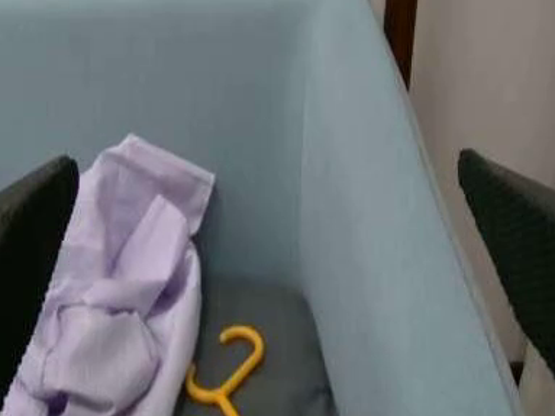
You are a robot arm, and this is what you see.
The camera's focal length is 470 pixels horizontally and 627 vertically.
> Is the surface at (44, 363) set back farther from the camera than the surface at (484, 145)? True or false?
False
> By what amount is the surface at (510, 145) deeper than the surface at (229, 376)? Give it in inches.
15.8
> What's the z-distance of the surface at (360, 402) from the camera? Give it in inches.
18.6
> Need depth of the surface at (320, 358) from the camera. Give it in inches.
24.7
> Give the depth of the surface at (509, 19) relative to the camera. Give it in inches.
35.1
